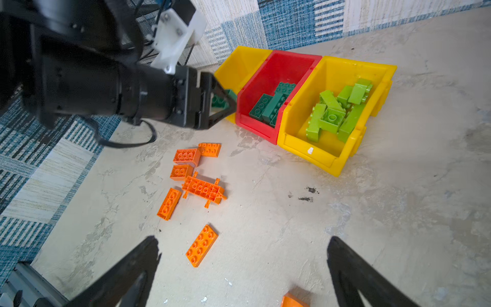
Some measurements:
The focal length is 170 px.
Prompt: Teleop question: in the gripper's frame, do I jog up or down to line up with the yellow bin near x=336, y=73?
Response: Up.

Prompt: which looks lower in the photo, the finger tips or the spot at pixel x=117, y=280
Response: The spot at pixel x=117, y=280.

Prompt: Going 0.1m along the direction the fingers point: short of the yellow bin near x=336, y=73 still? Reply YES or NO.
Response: YES.

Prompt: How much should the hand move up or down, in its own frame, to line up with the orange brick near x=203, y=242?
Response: Down by 19.9cm.

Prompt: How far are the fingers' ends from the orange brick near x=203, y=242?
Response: About 26.2cm.

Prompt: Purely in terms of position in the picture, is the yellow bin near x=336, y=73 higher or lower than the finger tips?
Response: Higher.

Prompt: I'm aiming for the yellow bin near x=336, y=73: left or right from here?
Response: Right.

